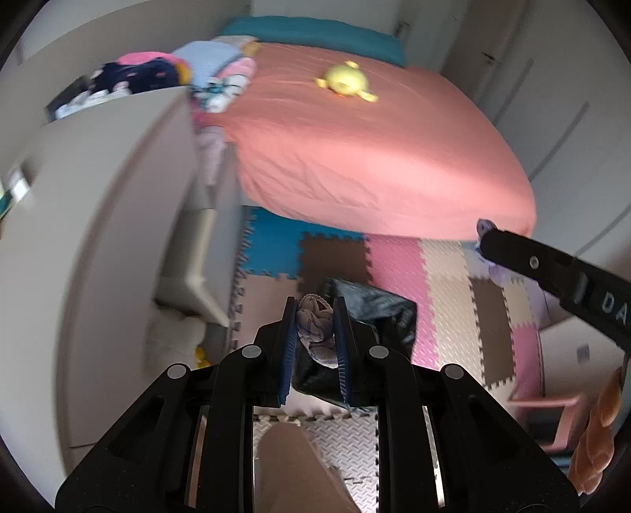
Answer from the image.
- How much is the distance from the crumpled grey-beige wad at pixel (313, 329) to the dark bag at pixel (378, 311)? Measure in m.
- 0.67 metres
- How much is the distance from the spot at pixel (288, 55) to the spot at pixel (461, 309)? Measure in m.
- 1.69 metres
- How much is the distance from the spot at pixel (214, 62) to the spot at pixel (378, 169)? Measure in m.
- 0.75 metres
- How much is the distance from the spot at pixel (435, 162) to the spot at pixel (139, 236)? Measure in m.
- 0.91 metres
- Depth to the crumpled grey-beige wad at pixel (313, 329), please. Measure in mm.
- 120 millimetres
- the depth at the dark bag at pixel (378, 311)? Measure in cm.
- 74 centimetres
